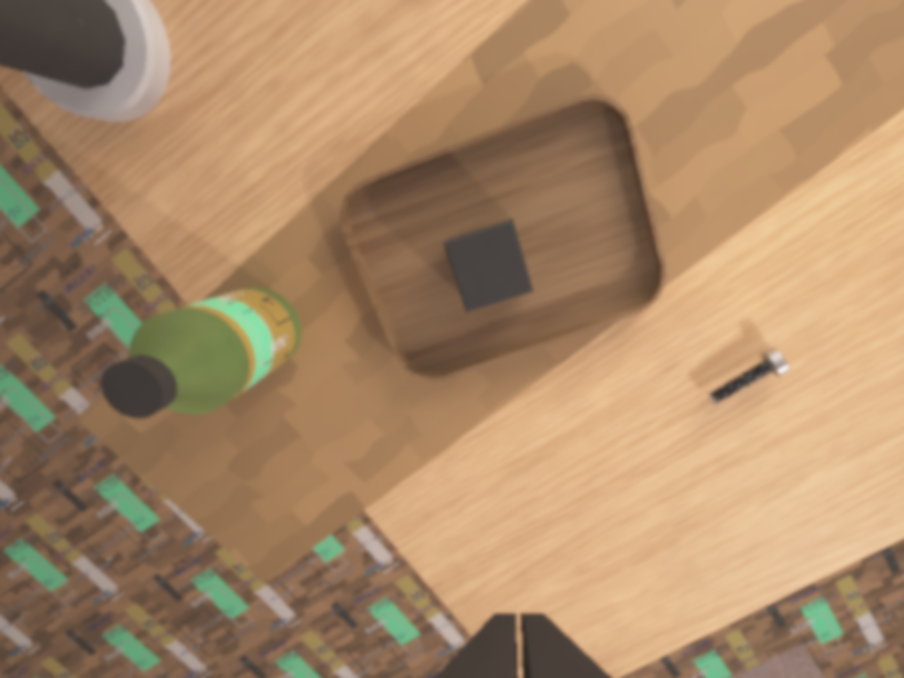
The block right of the gripper? Answer: no
Determine the left-right offset of the bolt from the fingertips. Give it in millimeters. No need to be exact. Reply in plain English. Answer: 188 millimetres right.
What's the lateral misalignment of the bottle relative to the jaws (millimeters)? No need to be exact. Reply in plain English. Answer: Around 169 millimetres left.
How far is the tray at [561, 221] from the end of the gripper fingers (millimeters)? No need to be exact. Reply in plain English. Answer: 321 millimetres in a straight line.
How far is it, along the gripper's heading, from the fingertips to the bottle (millimeters)? No need to be exact. Reply in plain English. Answer: 184 millimetres or so.
How far up or down in the gripper frame must the TCP shift to be aligned with the block (millimeters)? No need to be exact. Reply in plain English. Answer: 69 millimetres up relative to the gripper axis.
